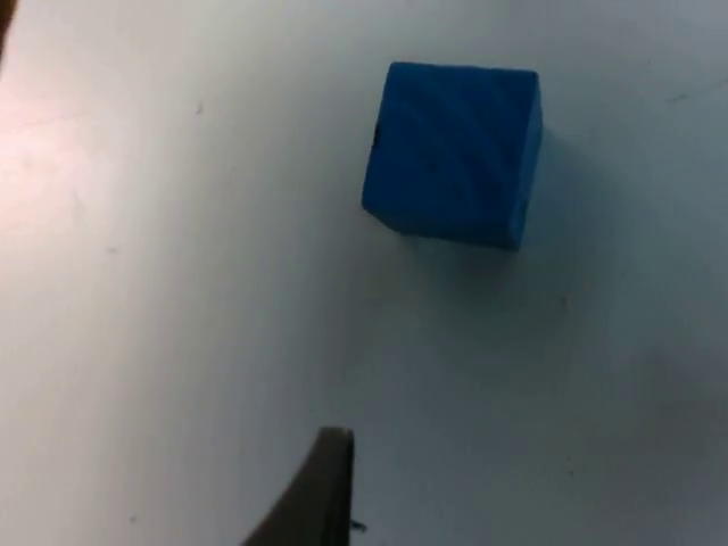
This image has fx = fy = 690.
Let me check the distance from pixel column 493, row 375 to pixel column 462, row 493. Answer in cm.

4.5

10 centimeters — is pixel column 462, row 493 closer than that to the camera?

no

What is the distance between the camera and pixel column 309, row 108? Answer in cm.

29.9

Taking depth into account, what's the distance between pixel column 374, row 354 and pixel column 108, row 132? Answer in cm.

16.8

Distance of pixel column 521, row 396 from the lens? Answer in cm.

25.7

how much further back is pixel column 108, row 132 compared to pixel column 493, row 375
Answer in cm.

6.7

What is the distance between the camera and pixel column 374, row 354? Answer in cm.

27.6

